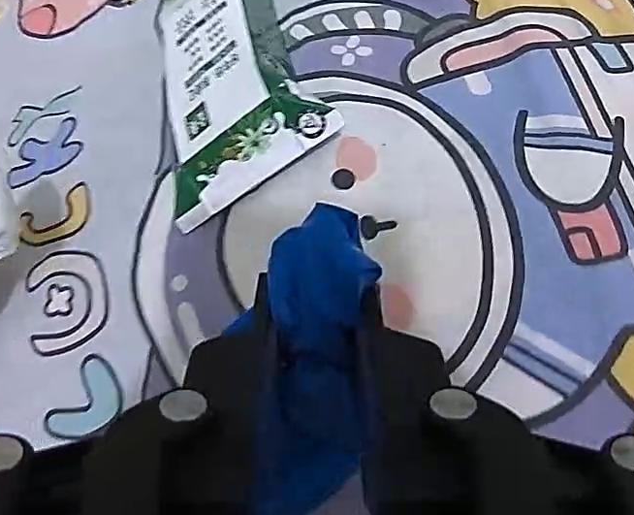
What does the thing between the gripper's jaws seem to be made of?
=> It seems to be made of a thin, soft, flexible material such as fabric.
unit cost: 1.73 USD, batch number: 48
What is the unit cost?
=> The unit cost is 1.73 USD.
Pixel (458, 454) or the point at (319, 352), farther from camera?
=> the point at (319, 352)
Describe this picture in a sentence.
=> A black gripper holds a crumpled blue item above a surface printed with colourful cartoon drawings, with a green and white packet lying nearby.
